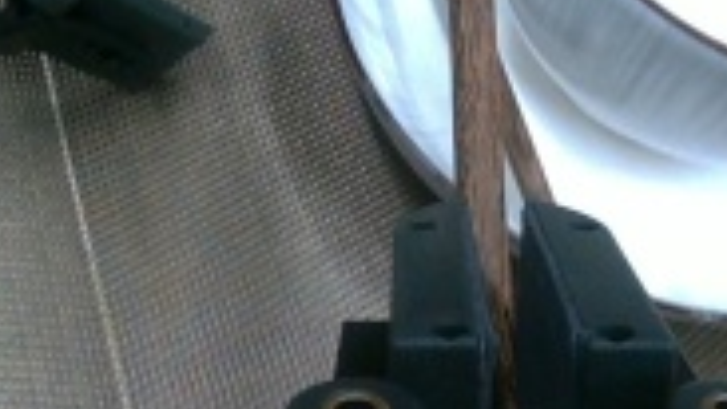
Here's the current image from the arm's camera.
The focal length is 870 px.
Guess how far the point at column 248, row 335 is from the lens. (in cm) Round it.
Approx. 19 cm.
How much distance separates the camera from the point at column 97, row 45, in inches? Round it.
Approx. 7 in.
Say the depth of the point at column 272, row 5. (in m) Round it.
Approx. 0.24 m.
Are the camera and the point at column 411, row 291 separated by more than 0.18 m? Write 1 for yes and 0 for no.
0
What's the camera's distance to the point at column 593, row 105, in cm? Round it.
Approx. 20 cm.
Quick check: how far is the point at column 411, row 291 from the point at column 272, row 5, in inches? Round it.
Approx. 7 in.
